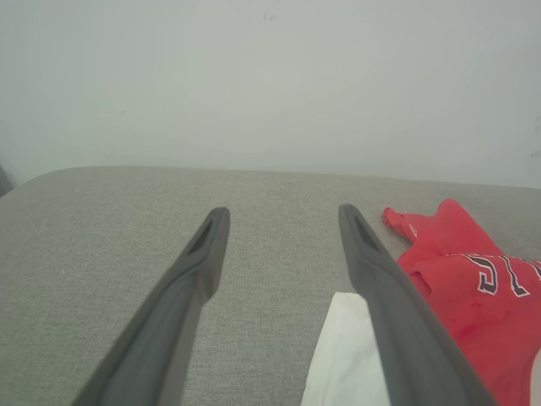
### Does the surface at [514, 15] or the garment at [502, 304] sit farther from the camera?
the surface at [514, 15]

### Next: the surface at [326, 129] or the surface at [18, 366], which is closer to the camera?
the surface at [18, 366]

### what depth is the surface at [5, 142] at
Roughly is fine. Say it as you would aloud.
twenty-six inches

